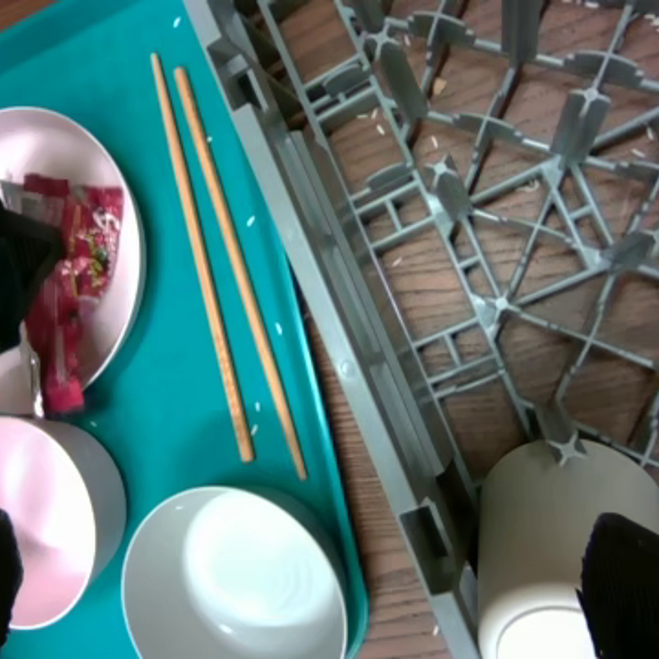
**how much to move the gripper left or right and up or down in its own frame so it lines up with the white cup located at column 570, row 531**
Right by 88 mm, down by 70 mm

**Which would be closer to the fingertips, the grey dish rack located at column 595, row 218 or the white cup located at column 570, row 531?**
The white cup

